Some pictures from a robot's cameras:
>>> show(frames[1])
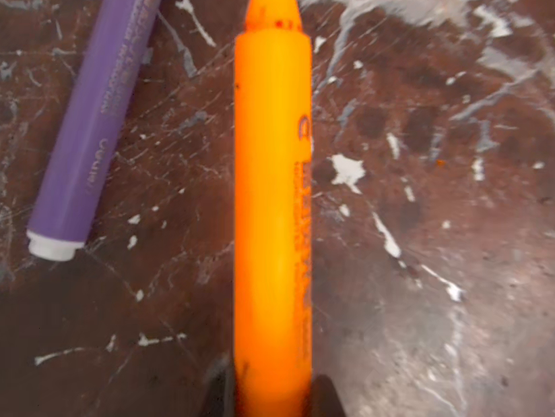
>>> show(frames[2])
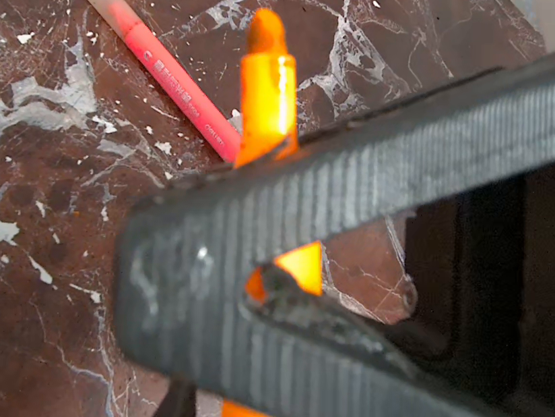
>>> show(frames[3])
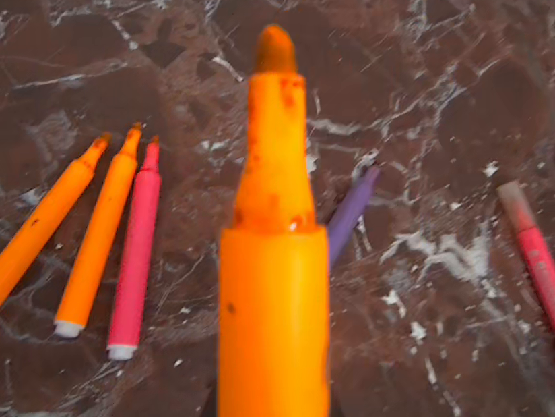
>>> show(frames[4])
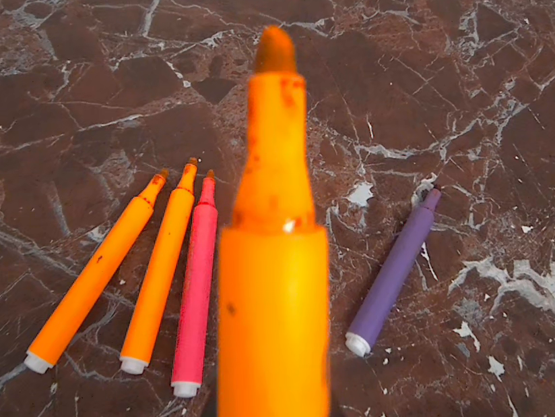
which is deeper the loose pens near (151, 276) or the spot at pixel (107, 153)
the spot at pixel (107, 153)
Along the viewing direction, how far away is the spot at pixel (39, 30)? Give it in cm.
33.3 centimeters
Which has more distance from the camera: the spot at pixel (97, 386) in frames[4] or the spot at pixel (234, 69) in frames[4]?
the spot at pixel (234, 69) in frames[4]
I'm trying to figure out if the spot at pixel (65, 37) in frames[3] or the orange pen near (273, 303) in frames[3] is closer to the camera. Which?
the orange pen near (273, 303) in frames[3]
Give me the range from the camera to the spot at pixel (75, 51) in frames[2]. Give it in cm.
23.5 centimeters
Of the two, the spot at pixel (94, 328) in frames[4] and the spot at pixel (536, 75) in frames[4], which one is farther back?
the spot at pixel (536, 75) in frames[4]
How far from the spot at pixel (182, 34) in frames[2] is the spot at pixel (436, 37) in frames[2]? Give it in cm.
24.3 centimeters
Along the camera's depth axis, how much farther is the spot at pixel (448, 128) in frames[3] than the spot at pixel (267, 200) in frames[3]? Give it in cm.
30.7 centimeters
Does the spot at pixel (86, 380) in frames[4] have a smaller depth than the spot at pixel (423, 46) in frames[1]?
nope
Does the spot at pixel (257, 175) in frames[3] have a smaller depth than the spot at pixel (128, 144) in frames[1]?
yep
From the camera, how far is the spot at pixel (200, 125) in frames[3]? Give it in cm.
31.2 centimeters
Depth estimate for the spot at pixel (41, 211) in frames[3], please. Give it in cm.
25.5 centimeters
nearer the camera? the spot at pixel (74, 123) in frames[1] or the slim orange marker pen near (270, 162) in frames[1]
the slim orange marker pen near (270, 162) in frames[1]
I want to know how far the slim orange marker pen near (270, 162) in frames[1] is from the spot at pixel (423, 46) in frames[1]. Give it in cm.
8.4 centimeters
